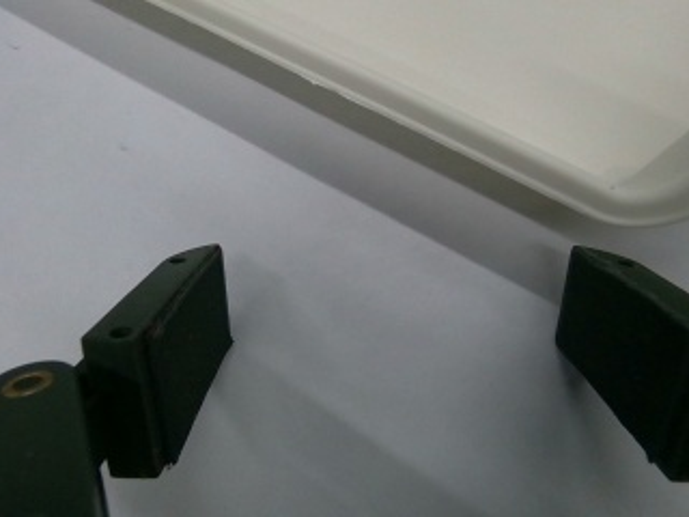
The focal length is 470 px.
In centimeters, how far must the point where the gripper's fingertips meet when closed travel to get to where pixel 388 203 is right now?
2.1

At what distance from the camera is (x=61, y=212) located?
105mm

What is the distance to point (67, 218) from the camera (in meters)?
0.104

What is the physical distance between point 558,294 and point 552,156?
36 millimetres

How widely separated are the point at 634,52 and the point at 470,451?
121 millimetres

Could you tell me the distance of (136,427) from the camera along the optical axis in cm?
6.4

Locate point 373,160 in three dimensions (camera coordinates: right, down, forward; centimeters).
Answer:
(0.8, -2.6, 12.2)

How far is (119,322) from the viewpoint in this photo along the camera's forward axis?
65mm

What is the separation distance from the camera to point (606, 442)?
0.317 feet

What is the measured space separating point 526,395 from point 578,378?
0.49 inches

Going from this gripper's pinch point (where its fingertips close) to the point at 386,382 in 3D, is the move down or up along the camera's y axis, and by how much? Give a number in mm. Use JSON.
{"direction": "down", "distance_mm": 21}

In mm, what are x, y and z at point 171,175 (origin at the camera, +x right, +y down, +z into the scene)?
(-45, -22, 123)

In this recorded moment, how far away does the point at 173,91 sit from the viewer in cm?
13.2

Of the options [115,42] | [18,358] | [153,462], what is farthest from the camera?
[115,42]

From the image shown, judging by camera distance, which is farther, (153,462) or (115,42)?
(115,42)

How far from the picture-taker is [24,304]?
99 millimetres

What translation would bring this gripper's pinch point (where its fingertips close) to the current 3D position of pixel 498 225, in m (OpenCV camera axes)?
(0.027, -0.015, 0.002)

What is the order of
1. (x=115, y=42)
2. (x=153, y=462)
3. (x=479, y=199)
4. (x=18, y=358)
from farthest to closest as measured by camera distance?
(x=115, y=42), (x=479, y=199), (x=18, y=358), (x=153, y=462)

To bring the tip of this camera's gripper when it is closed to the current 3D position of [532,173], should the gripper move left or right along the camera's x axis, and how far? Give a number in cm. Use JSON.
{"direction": "right", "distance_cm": 3.5}

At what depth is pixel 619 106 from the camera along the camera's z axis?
0.414 ft

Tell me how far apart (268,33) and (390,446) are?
11.6 cm

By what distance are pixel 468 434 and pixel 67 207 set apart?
10.1 cm

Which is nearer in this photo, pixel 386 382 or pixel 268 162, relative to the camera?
pixel 386 382

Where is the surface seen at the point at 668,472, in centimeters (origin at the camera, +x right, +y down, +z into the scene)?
(4.7, 3.1, 6.6)

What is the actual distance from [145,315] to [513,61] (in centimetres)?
12.0

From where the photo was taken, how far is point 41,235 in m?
0.103

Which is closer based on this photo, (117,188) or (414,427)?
(414,427)
